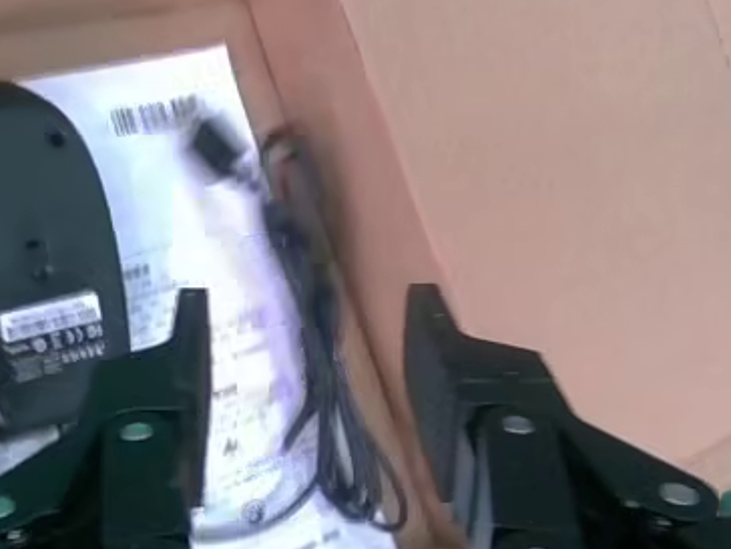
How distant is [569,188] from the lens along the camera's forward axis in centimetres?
32.6

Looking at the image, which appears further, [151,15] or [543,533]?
[151,15]

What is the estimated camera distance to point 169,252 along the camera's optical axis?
0.294m

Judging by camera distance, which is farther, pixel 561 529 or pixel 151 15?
pixel 151 15

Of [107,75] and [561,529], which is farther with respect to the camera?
[107,75]

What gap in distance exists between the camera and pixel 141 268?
0.941 feet

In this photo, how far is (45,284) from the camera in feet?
0.782

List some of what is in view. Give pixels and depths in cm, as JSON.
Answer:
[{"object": "mouse", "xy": [5, 246], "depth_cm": 23.4}]

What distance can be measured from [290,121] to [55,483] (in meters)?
0.230

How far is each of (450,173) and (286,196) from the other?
6.0cm

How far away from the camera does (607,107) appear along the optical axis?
345mm

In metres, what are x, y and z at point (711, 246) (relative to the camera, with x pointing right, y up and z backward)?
(0.134, 0.011, -0.362)

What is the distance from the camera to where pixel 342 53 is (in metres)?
0.297

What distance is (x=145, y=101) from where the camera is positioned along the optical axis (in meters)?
0.300

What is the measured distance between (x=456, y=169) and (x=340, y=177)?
0.041 m

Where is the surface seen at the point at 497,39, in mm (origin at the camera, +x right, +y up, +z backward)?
(46, 84, -323)

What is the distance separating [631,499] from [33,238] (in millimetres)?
181

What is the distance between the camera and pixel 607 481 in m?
0.120
